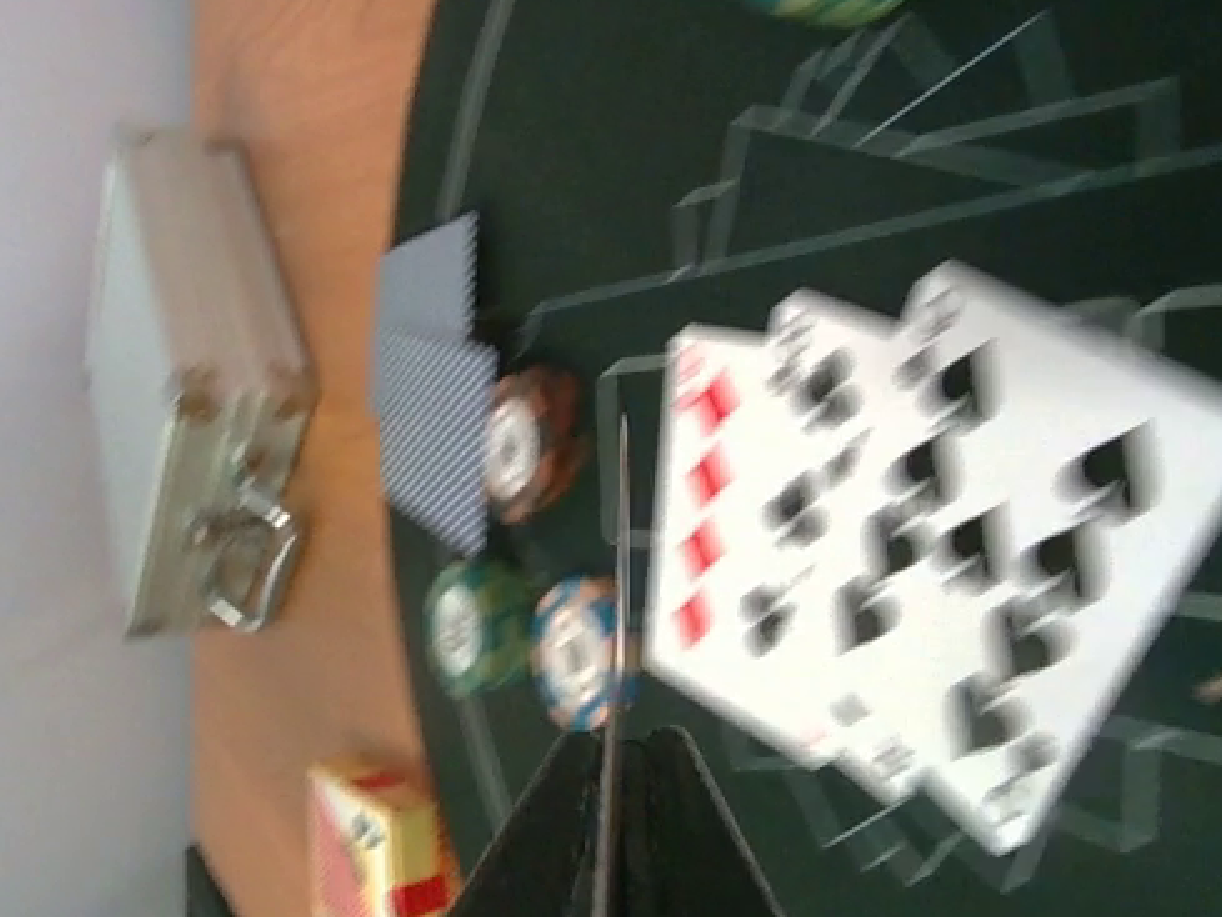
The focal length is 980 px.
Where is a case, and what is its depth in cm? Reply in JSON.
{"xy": [201, 376], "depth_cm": 43.1}
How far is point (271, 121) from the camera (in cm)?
50.5
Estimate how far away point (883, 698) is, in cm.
19.0
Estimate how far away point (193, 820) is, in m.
0.701
